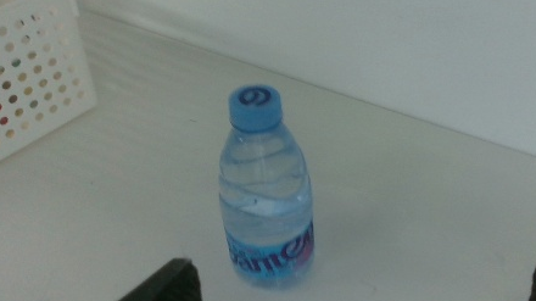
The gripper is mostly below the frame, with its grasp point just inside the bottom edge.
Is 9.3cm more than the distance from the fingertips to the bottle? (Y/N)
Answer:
N
